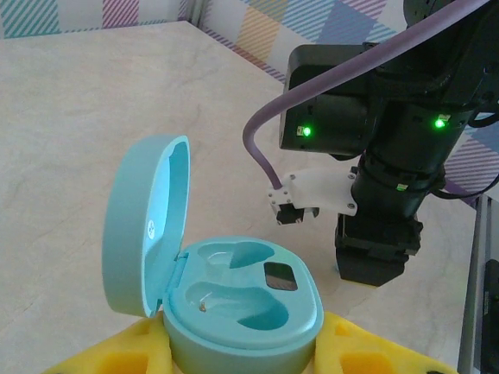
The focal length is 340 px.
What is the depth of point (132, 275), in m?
0.07
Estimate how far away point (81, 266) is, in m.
0.29
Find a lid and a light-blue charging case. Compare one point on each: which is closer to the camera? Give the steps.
Lid: pixel (148, 198), depth: about 6.4 cm
Light-blue charging case: pixel (239, 297), depth: about 8.6 cm
Depths: 6.4 < 8.6
Closer to the camera: lid
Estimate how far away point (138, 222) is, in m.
0.06
